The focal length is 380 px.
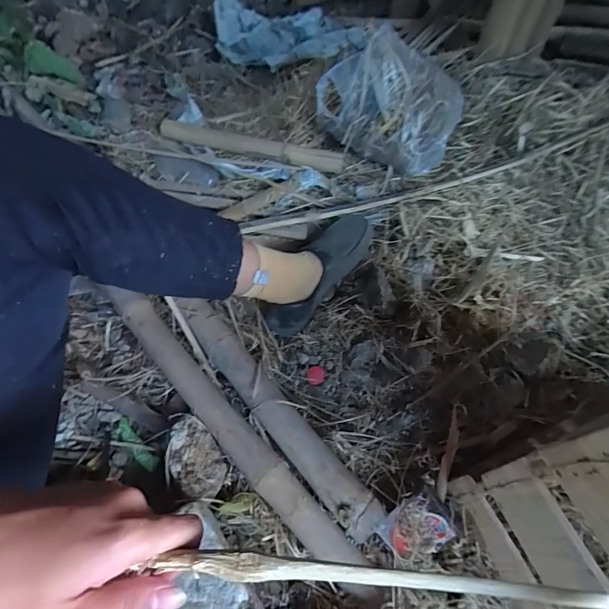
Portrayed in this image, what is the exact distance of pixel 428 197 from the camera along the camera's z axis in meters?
0.767

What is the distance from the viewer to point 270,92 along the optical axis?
1038mm

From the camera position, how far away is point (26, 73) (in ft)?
2.781

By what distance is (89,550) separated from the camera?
20.1cm

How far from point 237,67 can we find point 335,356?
94.9 cm

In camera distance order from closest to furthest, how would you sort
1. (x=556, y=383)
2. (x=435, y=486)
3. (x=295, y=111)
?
1. (x=435, y=486)
2. (x=556, y=383)
3. (x=295, y=111)

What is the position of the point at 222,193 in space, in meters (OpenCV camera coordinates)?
(-0.166, -0.227, 0.775)

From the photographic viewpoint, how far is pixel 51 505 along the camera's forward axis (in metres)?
0.216

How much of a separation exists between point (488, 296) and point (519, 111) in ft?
1.636

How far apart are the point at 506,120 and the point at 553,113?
0.309 feet

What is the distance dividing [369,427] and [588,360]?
0.403 metres

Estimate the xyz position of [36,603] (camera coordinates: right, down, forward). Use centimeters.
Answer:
(-13.3, 14.8, 18.8)

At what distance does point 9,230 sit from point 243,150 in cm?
64.2

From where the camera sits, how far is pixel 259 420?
1.786 ft

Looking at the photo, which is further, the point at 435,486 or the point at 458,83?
the point at 458,83

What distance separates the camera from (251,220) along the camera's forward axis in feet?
2.301

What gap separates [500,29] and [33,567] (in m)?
1.394

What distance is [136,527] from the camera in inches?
8.44

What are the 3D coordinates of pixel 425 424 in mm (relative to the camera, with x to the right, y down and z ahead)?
(191, 188, 599)

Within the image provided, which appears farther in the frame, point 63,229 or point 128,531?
point 63,229

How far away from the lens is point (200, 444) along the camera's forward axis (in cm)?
51.4

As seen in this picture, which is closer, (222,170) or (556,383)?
(556,383)

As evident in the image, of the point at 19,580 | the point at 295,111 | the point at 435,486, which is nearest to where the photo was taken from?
the point at 19,580
